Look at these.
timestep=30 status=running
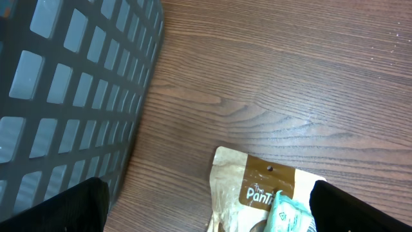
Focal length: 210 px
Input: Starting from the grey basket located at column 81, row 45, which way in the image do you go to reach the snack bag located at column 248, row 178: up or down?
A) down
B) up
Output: A)
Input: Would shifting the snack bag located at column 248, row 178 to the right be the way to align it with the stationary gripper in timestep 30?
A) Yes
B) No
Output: B)
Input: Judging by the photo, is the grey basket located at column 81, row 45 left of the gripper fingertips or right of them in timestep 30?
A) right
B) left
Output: B)
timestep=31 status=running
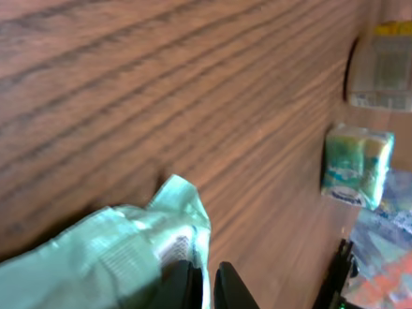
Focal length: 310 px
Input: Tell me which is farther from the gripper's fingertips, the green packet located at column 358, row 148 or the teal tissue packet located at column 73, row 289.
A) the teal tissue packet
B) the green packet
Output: B)
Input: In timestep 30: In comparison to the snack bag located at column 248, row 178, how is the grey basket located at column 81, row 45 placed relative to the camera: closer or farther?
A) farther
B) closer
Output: B)
